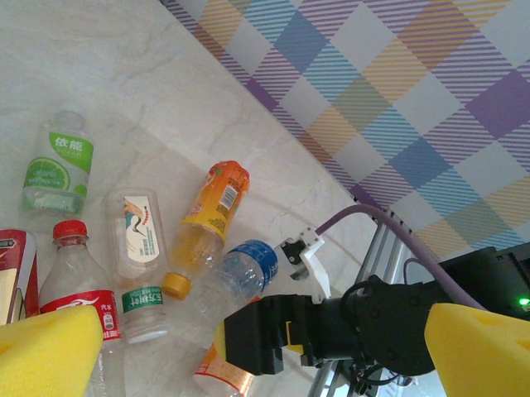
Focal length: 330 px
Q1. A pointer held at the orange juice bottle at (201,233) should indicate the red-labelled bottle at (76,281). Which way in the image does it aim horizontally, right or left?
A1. Left

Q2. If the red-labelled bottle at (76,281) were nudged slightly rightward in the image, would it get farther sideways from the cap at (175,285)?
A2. No

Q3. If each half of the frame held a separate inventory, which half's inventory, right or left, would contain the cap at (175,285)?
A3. Left

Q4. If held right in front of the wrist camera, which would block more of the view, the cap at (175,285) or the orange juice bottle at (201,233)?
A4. The orange juice bottle

